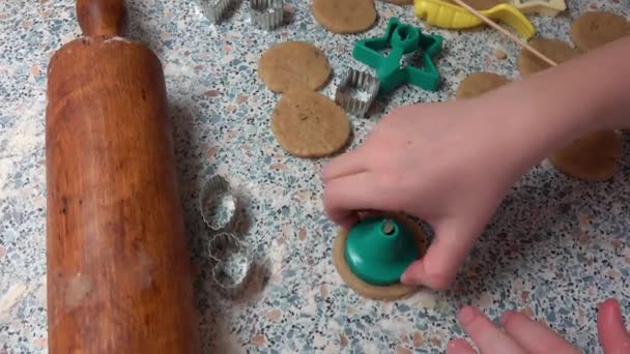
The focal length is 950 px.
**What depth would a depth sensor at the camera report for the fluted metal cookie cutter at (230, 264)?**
611 millimeters.

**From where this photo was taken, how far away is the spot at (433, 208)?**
565 millimeters.

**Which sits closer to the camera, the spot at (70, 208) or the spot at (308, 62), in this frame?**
The spot at (70, 208).

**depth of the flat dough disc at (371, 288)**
601 millimeters.

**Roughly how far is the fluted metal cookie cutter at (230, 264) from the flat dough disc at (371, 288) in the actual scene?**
92 millimeters.

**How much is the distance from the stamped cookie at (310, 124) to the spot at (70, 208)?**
181 millimeters.

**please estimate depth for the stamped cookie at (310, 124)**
656 millimeters.

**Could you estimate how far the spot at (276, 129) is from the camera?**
655 millimeters.

